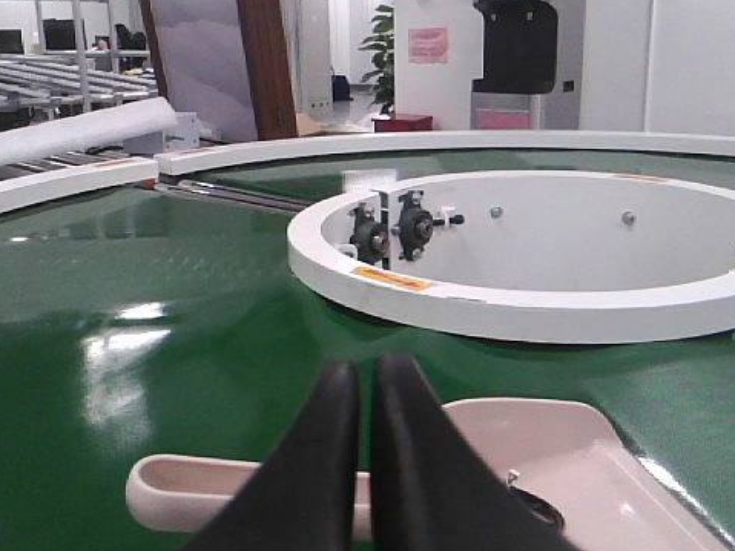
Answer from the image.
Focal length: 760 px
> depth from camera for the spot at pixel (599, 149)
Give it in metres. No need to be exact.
1.63 m
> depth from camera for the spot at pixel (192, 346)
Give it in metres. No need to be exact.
0.65 m
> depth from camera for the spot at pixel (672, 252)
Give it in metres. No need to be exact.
1.06 m
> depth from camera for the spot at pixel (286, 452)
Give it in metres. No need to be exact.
0.09 m
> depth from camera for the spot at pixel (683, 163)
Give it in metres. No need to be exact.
1.46 m
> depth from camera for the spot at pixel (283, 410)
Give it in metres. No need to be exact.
0.54 m
